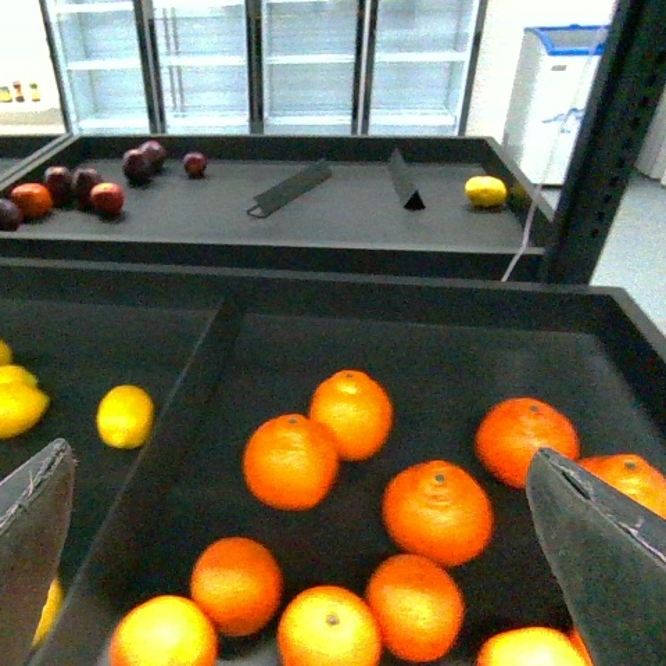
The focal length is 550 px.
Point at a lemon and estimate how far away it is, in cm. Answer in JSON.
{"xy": [125, 415], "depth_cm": 63.4}
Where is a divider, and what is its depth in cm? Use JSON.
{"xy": [174, 415], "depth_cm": 63.9}
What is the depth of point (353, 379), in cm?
62.8
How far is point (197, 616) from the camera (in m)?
0.42
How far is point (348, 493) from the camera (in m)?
0.60
